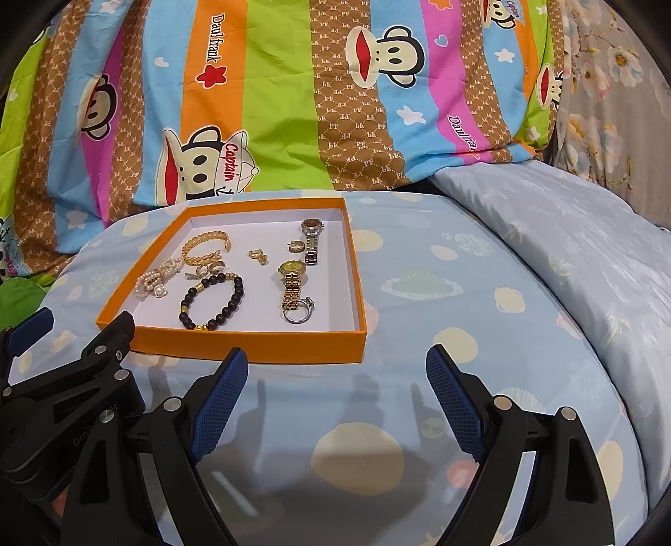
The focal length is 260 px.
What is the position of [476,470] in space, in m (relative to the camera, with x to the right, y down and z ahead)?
(0.077, 0.104, 0.101)

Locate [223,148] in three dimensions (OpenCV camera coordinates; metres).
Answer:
(-0.222, -0.261, 0.424)

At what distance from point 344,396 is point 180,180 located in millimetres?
484

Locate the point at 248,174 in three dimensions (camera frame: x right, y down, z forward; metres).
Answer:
(-0.169, -0.205, 0.445)

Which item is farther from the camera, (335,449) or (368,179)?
(368,179)

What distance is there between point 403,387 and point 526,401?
9.2cm

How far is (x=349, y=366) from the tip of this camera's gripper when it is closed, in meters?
0.036

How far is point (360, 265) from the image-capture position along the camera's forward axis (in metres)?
0.246

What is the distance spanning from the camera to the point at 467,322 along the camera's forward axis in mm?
188

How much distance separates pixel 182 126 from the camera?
14.66 inches

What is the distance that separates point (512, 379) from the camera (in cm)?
14.4

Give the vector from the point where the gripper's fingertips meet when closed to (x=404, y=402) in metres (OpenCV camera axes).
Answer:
(0.039, 0.035, 0.011)

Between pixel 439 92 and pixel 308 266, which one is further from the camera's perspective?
pixel 439 92

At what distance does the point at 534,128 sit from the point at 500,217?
702 mm

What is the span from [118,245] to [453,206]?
51.7 centimetres

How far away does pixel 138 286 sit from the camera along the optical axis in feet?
0.630

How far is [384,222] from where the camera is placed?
0.315 metres

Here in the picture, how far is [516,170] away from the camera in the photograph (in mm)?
474

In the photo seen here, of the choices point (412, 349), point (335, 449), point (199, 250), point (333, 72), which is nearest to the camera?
point (335, 449)

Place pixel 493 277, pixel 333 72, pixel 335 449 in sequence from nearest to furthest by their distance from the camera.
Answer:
pixel 335 449 < pixel 493 277 < pixel 333 72

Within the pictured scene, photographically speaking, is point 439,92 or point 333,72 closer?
point 333,72

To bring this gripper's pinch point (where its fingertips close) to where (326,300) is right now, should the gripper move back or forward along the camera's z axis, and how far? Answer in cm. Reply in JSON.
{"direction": "forward", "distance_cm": 7.8}

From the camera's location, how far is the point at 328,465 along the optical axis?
0.364 ft

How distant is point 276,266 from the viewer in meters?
0.244

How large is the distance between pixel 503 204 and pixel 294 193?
31.6 cm

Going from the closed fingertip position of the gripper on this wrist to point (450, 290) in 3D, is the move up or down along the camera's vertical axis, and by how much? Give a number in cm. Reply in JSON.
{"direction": "up", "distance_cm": 2.9}

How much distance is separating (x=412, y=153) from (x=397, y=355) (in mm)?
387
